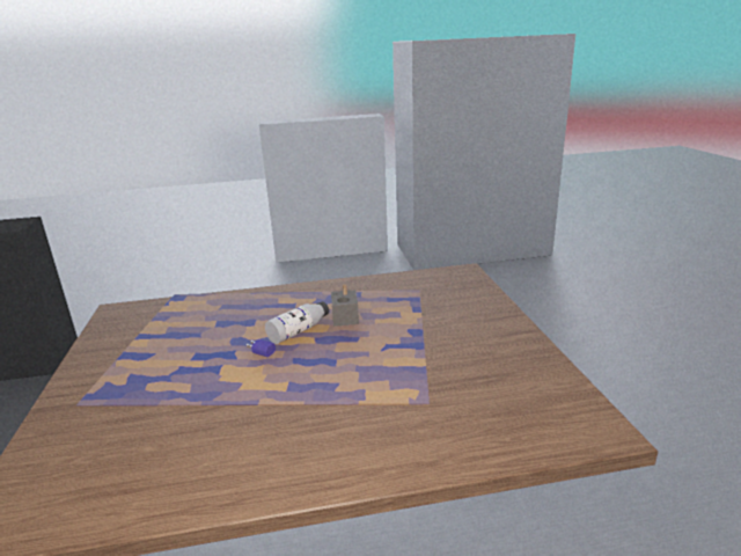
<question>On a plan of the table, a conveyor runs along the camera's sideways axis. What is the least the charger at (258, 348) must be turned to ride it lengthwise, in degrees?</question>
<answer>28</answer>
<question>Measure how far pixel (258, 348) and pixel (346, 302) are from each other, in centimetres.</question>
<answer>19.7</answer>
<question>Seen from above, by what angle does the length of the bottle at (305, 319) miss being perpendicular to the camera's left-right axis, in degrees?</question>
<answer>45</answer>
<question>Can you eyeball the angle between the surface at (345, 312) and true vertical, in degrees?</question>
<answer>0</answer>
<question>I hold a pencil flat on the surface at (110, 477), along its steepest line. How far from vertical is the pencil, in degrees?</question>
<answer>90</answer>
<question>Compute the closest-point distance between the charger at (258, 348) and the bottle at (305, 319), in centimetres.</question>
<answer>1.6</answer>
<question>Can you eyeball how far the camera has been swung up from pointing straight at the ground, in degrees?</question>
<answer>66</answer>
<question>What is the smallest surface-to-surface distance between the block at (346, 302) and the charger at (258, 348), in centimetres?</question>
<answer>13.5</answer>
